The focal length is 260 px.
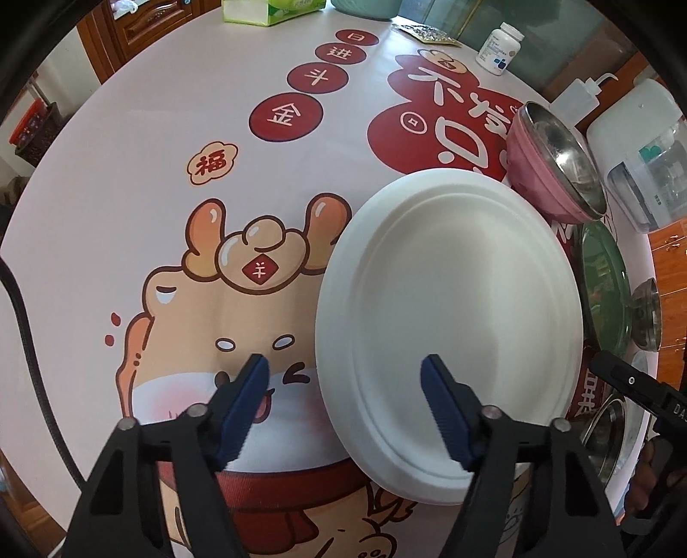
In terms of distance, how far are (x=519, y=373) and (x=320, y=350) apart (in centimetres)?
15.3

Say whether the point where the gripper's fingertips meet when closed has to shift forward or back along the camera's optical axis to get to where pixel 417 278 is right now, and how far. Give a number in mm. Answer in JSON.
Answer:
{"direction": "forward", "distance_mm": 29}

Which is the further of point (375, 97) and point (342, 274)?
point (375, 97)

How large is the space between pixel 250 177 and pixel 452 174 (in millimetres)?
136

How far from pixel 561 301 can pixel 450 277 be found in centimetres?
12.6

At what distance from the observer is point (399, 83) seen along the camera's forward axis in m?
0.202

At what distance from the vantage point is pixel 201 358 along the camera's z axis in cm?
12.8

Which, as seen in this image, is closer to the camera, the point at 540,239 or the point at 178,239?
the point at 178,239

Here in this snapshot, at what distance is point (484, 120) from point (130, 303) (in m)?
0.359

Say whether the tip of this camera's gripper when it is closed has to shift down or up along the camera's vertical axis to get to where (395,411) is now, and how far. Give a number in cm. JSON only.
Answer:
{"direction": "down", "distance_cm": 3.5}

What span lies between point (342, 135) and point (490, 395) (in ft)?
0.706

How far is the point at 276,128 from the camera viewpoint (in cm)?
16.5

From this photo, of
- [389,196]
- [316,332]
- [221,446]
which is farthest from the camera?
[389,196]

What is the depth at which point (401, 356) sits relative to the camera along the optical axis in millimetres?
147

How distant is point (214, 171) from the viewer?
15.0cm

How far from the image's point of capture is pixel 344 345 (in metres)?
0.127

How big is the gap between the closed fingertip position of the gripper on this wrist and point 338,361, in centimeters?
0.6

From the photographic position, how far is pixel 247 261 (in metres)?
0.143

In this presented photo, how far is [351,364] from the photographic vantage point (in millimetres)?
128

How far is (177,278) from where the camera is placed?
134 millimetres

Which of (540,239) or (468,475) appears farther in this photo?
(540,239)

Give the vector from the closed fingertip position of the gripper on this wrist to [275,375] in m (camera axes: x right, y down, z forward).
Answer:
(-0.035, 0.010, 0.003)

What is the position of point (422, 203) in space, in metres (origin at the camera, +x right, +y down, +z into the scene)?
(0.052, -0.056, 0.157)

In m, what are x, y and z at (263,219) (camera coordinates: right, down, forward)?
(-0.047, -0.043, 0.150)

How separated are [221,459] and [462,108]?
0.332 meters

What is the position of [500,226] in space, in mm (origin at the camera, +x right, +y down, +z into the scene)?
(124, -51, 176)

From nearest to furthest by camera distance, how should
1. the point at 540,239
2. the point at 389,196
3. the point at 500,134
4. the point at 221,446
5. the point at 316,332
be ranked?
the point at 221,446
the point at 316,332
the point at 389,196
the point at 540,239
the point at 500,134
